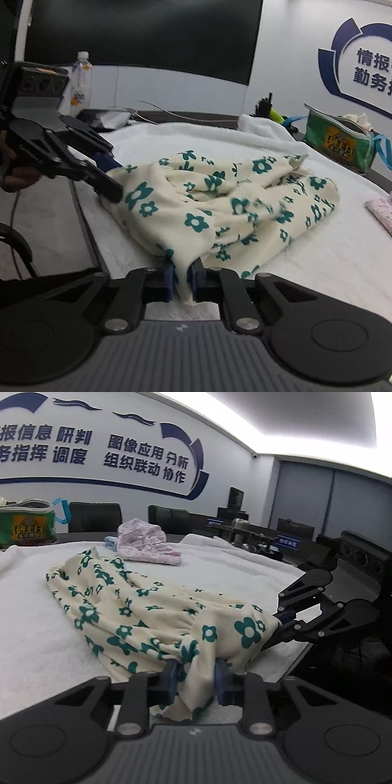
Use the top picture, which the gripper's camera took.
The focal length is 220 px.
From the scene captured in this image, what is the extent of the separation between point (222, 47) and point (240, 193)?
2.55 m

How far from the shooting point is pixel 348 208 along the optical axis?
13.60 inches

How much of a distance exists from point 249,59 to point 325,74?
3.278ft

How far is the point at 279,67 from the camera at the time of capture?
105.15 inches

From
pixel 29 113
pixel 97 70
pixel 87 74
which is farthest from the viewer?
pixel 97 70

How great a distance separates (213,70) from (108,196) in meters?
2.47

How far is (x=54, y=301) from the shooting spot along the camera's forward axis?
0.06m

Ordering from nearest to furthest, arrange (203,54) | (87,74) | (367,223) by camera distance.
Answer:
(367,223) → (87,74) → (203,54)

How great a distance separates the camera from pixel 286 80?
2672mm

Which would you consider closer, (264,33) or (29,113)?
(29,113)

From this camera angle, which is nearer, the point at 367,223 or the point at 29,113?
the point at 29,113

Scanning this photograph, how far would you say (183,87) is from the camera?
6.989 feet

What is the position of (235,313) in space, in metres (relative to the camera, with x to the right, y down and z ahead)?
(0.013, 0.036, 0.063)

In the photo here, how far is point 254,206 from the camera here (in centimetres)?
20.0

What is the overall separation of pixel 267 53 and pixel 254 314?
3237 mm

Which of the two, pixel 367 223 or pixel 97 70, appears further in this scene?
pixel 97 70

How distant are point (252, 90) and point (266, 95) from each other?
290 millimetres

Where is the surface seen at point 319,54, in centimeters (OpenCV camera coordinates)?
(162.0, -183.2, 215.9)

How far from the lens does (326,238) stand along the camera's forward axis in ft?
0.82

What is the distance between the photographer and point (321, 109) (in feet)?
7.81

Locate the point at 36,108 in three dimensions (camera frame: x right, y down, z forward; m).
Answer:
(-0.186, -0.106, 0.201)

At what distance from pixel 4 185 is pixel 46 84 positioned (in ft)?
0.44

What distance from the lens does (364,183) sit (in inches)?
19.72
